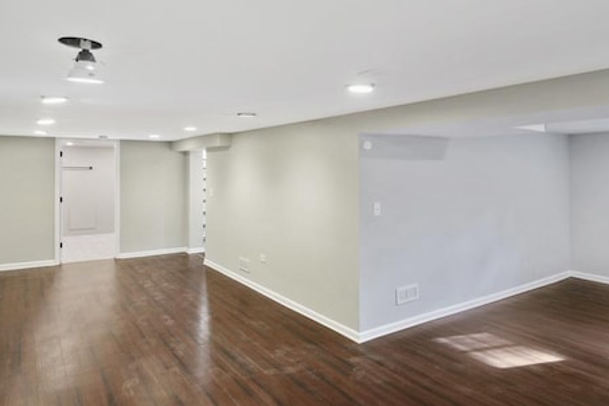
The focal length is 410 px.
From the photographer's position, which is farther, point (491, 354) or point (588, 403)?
point (491, 354)

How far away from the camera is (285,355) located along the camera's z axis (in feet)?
12.6

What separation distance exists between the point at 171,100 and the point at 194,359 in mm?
2315

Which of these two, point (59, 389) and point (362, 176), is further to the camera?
point (362, 176)

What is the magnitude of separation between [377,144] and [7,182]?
6694mm

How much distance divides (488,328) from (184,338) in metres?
3.23

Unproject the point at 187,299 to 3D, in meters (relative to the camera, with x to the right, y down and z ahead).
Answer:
(-1.58, 1.30, 5.60)

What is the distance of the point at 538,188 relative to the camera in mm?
5916

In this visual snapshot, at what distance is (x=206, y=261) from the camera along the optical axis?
303 inches

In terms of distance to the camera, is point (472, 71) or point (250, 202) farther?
point (250, 202)

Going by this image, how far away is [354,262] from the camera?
4.21m

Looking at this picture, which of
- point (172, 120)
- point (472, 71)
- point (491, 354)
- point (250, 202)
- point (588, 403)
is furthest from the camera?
point (250, 202)

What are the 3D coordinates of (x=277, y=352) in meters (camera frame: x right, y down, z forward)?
(-0.25, 1.41, 3.89)

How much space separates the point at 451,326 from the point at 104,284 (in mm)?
5040

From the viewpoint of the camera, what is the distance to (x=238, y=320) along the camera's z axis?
474cm

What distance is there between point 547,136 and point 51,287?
779 centimetres

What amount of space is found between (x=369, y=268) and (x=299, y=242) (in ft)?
3.70

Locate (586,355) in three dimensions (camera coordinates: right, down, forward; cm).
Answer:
(263, 142, 375)

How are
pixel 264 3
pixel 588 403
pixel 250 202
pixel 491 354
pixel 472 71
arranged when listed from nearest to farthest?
pixel 264 3 → pixel 472 71 → pixel 588 403 → pixel 491 354 → pixel 250 202

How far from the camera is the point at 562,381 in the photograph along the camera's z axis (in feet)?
10.8

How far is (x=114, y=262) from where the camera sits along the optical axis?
7886 mm

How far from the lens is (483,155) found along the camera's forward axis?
16.9 feet

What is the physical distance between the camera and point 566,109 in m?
2.68
